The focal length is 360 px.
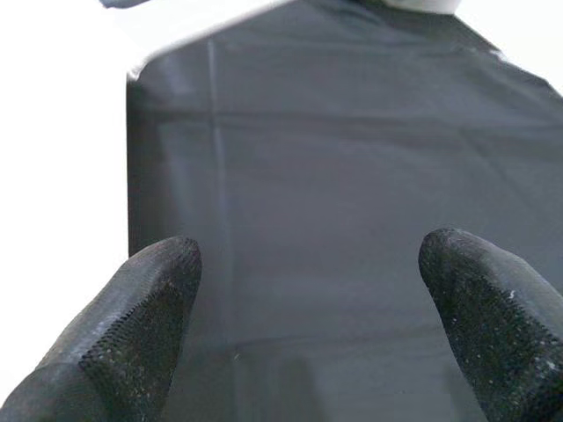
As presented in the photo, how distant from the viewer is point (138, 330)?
0.065 meters

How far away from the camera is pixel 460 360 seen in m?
0.082

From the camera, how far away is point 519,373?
0.200ft

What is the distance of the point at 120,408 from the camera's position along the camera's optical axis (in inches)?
2.39

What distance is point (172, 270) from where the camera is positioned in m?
0.080

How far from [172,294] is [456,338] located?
66 millimetres

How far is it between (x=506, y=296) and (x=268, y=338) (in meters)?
0.193

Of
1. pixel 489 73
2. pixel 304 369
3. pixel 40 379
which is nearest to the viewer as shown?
pixel 40 379

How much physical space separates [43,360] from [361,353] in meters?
0.211

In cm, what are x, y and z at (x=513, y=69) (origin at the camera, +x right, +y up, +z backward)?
(32.3, 19.3, -50.2)

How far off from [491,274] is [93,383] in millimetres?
75

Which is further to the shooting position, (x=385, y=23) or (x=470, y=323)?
(x=385, y=23)

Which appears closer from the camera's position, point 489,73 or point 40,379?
point 40,379

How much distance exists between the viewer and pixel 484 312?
71 millimetres

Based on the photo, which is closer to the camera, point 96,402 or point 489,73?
point 96,402

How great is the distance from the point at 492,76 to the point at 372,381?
436 mm

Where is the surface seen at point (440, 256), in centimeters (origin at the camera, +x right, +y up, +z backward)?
(3.9, -1.2, -8.9)

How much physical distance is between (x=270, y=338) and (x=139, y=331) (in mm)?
185

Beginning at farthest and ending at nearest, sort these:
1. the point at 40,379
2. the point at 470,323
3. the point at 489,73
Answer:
the point at 489,73 > the point at 470,323 > the point at 40,379

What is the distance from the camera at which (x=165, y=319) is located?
0.075 m

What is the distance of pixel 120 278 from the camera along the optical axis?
7.3 cm

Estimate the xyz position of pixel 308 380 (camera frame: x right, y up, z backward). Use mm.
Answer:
(16, -111, -228)

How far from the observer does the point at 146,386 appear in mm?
67
